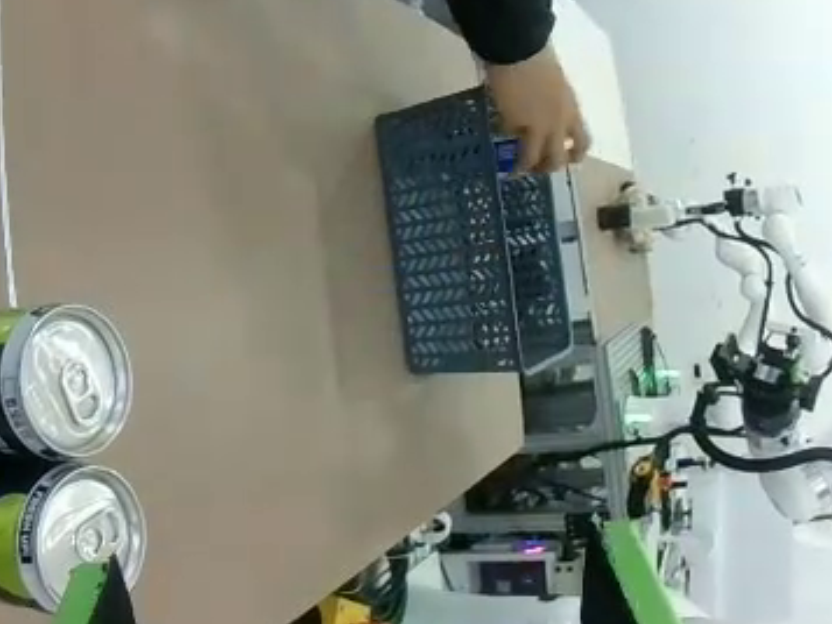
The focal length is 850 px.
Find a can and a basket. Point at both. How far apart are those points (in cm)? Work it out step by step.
Can: at (3, 383), depth ≈ 27.0 cm
Basket: at (474, 236), depth ≈ 83.5 cm
Difference across the image ≈ 27.3 cm
Depth difference = 83.5 - 27.0 = 56.5 cm
Straight-line distance = √(difference across the image² + depth difference²) = √(27.3² + 56.5²) = 62.7 cm
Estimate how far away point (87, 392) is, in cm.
29.4
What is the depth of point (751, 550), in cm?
268.7
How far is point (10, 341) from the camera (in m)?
0.275
